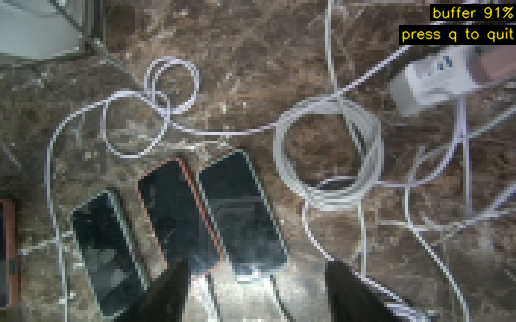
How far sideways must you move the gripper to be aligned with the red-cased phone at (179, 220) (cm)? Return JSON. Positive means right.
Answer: {"right_cm": -10.2}
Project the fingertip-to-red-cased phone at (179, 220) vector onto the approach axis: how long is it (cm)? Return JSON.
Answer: {"result_cm": 12.1}
